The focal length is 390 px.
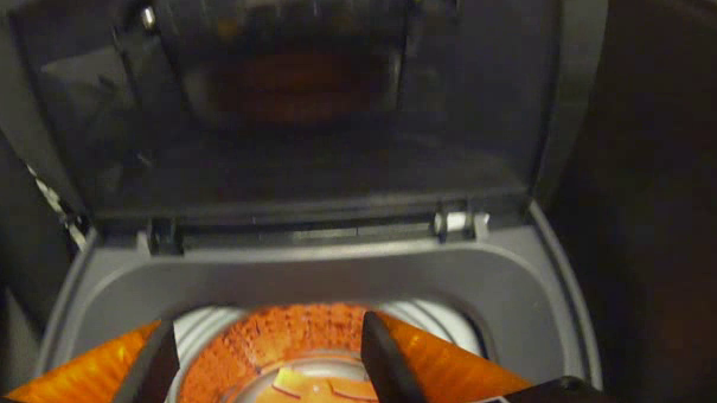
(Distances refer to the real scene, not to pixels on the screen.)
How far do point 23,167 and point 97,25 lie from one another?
2.057ft

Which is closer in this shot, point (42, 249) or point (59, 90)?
point (59, 90)

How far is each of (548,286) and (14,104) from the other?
0.820 metres

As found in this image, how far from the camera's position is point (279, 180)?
28.8 centimetres

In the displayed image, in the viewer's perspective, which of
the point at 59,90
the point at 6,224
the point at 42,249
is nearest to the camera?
the point at 59,90

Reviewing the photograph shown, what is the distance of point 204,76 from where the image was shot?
8.57 inches

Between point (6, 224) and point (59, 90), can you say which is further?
point (6, 224)

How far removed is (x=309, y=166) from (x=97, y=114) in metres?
0.165

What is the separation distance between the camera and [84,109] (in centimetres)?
22.3

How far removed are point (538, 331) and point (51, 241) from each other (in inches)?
35.72

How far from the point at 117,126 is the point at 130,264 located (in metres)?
0.127

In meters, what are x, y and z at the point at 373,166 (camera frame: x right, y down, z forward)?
(0.012, -0.029, 0.285)

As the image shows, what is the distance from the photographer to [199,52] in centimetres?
20.4

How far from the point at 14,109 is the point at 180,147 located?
0.546 meters

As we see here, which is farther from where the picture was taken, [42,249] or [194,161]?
[42,249]

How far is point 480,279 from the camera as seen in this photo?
0.304m

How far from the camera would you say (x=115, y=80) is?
0.209 metres

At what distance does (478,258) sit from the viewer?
0.293 m

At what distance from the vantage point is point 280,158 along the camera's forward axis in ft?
0.893

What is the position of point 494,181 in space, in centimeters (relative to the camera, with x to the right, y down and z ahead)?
(11.2, -1.6, 30.5)

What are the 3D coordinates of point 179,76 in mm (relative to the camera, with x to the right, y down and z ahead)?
(-111, -91, 215)

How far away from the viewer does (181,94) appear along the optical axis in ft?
0.739

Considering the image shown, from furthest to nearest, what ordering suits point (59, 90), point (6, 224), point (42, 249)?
point (42, 249) → point (6, 224) → point (59, 90)
